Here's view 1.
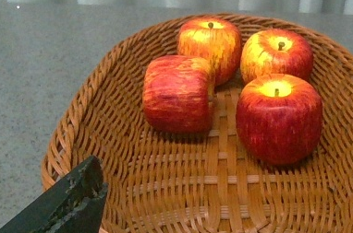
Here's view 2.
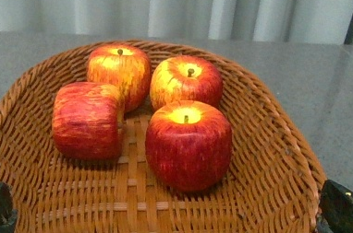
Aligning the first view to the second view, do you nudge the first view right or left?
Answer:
left
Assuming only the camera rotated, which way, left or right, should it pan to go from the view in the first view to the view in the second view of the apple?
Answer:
right
